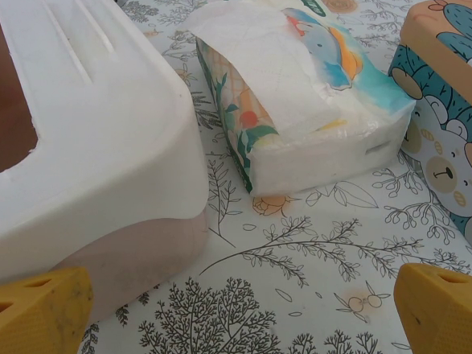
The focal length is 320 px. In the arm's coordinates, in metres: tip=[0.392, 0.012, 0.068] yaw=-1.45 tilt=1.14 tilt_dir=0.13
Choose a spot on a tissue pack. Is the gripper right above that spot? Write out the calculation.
Tissue pack: at (304, 90)
Spot straight below the gripper: (245, 330)
Gap right in the image ≈ 0.029 m
Gap up in the image ≈ 0.081 m
Image right, in the arm's axes = (cos(yaw), sin(yaw)) = (cos(-1.45), sin(-1.45)) = (0.121, -0.993)
Image up, in the arm's axes = (-sin(yaw), cos(yaw)) = (0.993, 0.121)
Move = gap right · image right + gap up · image up = 0.029 · (0.121, -0.993) + 0.081 · (0.993, 0.121) = (0.084, -0.019) m
Goal = tip + move = (0.392, 0.012) + (0.084, -0.019) = (0.476, -0.007) m
Distance to move = √(0.084² + (-0.019)²) = 0.086 m
Lined up (within 0.02 m)? 0.086 ≥ 0.02, so no
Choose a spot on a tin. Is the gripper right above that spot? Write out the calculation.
Tin: at (457, 123)
Spot straight below the gripper: (245, 330)
Gap right in the image ≈ 0.105 m
Gap up in the image ≈ 0.080 m
Image right, in the arm's axes = (cos(yaw), sin(yaw)) = (cos(-1.45), sin(-1.45)) = (0.121, -0.993)
Image up, in the arm's axes = (-sin(yaw), cos(yaw)) = (0.993, 0.121)
Move = gap right · image right + gap up · image up = 0.105 · (0.121, -0.993) + 0.080 · (0.993, 0.121) = (0.092, -0.095) m
Goal = tip + move = (0.392, 0.012) + (0.092, -0.095) = (0.484, -0.083) m
Distance to move = √(0.092² + (-0.095)²) = 0.132 m
Lined up (within 0.02 m)? 0.132 ≥ 0.02, so no
